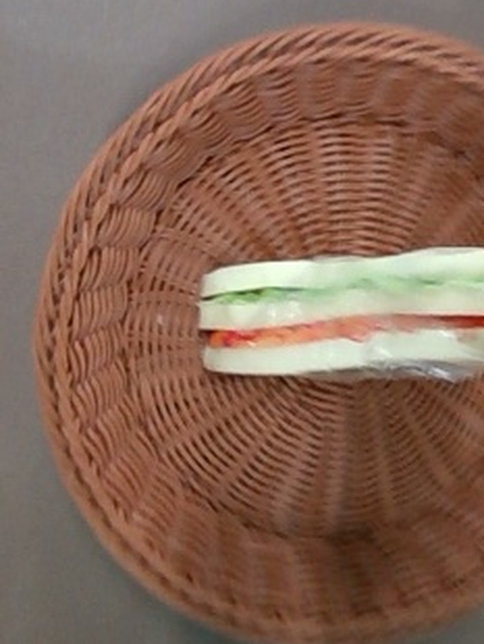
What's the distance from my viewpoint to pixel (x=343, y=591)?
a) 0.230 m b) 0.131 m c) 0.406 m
c)

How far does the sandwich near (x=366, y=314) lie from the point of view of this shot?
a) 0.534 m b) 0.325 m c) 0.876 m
b)

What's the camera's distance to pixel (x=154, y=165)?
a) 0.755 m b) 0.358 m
b)

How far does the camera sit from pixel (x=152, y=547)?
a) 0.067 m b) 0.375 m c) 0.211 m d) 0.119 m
b)

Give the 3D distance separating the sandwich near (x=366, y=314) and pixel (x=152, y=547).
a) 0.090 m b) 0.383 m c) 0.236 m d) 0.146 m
d)

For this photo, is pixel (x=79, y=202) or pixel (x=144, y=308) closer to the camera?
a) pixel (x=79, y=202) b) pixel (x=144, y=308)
a)

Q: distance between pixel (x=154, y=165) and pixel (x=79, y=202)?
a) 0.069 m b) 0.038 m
b)

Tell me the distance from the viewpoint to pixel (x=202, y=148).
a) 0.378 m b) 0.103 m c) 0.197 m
a)

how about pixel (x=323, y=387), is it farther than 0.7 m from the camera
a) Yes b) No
b)

